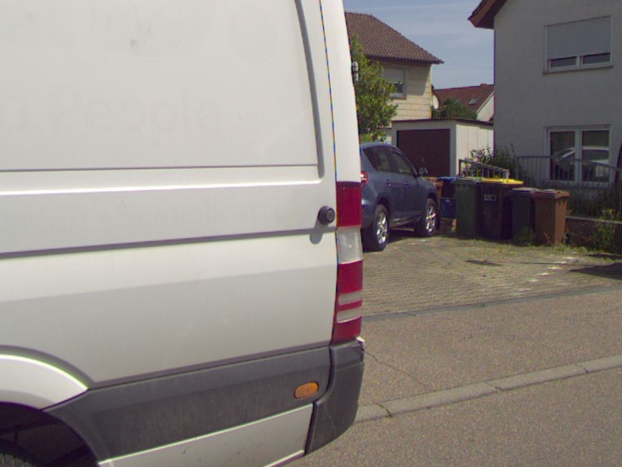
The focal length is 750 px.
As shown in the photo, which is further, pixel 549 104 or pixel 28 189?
pixel 549 104

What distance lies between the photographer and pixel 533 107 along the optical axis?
21.8 metres

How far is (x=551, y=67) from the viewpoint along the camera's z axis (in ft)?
69.8

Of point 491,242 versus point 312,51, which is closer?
point 312,51

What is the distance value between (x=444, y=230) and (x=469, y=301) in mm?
6456

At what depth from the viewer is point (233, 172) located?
8.29 feet

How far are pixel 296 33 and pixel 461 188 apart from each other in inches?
485

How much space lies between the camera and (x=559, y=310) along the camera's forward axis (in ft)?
25.1

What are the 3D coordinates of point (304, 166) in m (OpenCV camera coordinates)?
(-0.03, -0.23, 2.71)

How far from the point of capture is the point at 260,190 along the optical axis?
2.57m

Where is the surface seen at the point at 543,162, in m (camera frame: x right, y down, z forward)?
(6.35, -1.94, 21.89)

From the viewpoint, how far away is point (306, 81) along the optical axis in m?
2.69

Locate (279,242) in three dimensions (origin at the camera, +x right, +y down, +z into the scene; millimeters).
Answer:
(-116, 28, 2672)

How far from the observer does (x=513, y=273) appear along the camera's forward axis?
9727 millimetres

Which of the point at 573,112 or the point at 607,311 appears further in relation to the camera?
the point at 573,112

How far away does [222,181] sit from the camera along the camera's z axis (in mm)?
2482

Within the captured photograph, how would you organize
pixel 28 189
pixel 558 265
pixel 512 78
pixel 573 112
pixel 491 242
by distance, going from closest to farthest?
pixel 28 189 < pixel 558 265 < pixel 491 242 < pixel 573 112 < pixel 512 78

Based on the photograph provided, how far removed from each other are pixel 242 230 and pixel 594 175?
19.7m

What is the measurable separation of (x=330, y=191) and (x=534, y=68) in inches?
800

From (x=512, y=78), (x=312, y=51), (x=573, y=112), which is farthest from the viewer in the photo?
(x=512, y=78)

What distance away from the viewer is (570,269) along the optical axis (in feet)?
33.6

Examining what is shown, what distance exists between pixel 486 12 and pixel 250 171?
21.7m

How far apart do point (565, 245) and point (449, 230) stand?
2104mm
